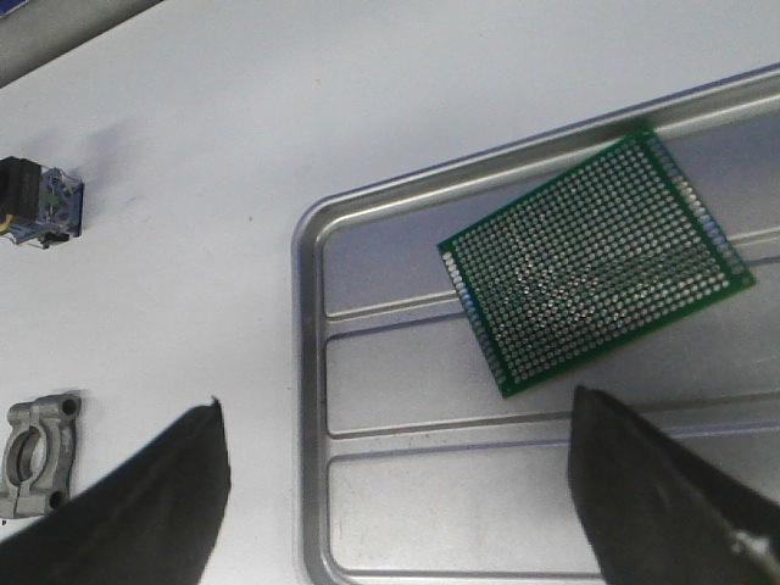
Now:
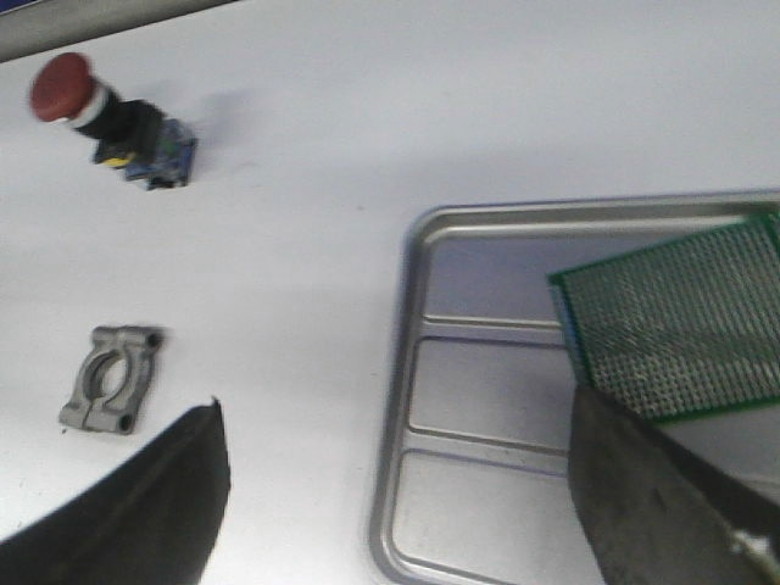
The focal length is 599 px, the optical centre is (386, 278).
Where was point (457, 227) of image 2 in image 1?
[343, 216]
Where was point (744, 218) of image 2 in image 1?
[617, 141]
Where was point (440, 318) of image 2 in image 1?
[342, 314]
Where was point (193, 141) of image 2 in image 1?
[80, 187]
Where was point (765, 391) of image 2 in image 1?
[663, 310]
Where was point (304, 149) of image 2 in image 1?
[185, 173]
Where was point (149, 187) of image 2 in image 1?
[43, 245]
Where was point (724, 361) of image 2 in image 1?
[618, 289]
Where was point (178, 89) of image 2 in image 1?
[58, 142]
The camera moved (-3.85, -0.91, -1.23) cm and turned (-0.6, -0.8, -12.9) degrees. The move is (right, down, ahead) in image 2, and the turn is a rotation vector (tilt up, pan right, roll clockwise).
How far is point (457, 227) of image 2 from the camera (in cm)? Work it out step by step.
Match in image 1: (343, 216)
Lens distortion: small
Without the rotation = (343, 216) rotated by (0.6, 0.8, 12.9) degrees = (367, 203)
Shift in x = 367 - 457 = -90 px
Pixels from centre = 367 - 386 = -19 px
Depth = (focal length · move right - pixels from centre · move ahead) / shift = (599 · (-3.85) - (-19) · (-1.23)) / (-90) = (-2306.15 - 23.37) / (-90) = -2329.52 / (-90) = 25.9 cm
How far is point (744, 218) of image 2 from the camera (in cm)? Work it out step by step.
Match in image 1: (617, 141)
Lens distortion: small
Without the rotation = (617, 141) rotated by (0.6, 0.8, 12.9) degrees = (653, 190)
Shift in x = 653 - 744 = -91 px
Pixels from centre = 653 - 386 = 267 px
Depth = (focal length · move right - pixels from centre · move ahead) / shift = (599 · (-3.85) - 267 · (-1.23)) / (-91) = (-2306.15 - (-328.41)) / (-91) = -1977.74 / (-91) = 21.7 cm
